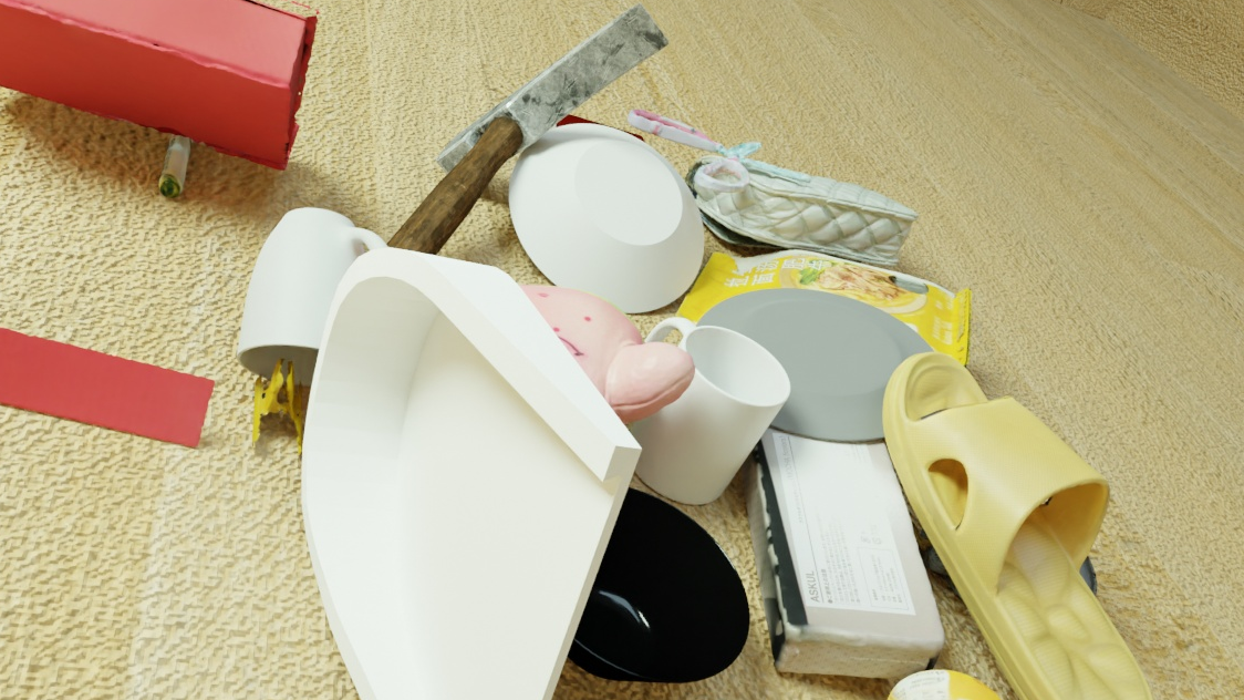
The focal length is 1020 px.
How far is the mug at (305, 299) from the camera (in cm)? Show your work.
Endpoints: (340, 213), (254, 373)
Actual span ≈ 10.3 cm
Span in pixels = √((340 − 254)² + (373 − 213)²) = 182 px
Depth = focal length × actual span / span in pixels = 1020 × 10.3 / 182 = 57.7 cm
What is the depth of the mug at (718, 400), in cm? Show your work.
Endpoints: (726, 328), (684, 504)
Actual span ≈ 11.8 cm
Span in pixels = √((726 − 684)² + (504 − 328)²) = 181 px
Depth = focal length × actual span / span in pixels = 1020 × 11.8 / 181 = 66.5 cm
